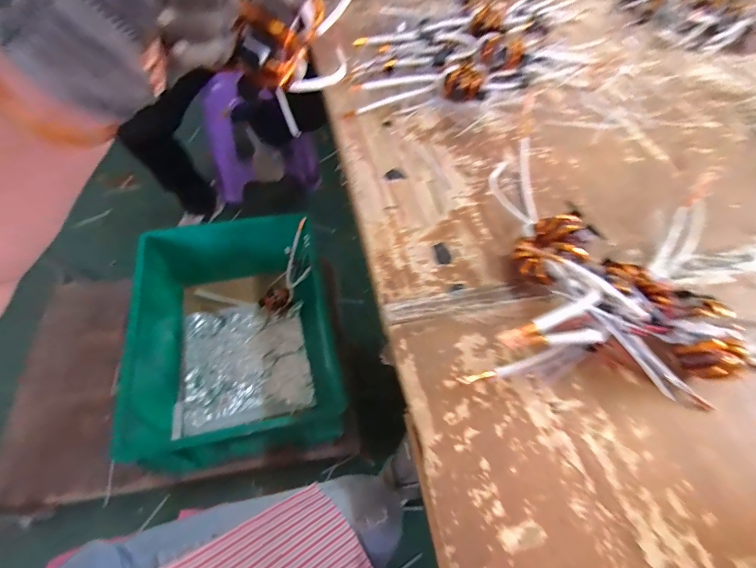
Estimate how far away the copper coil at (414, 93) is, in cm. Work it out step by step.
Edge pixels: (346, 114), (481, 84)
Physical size ~ 24.0 cm
Size in pixels = sqrt((481 - 346)**2 + (114 - 84)**2) = 138 px
Focal length ~ 380 px
Distance = focal length * physical size / size in pixels = 380 * 24.0 / 138 = 66.1 cm
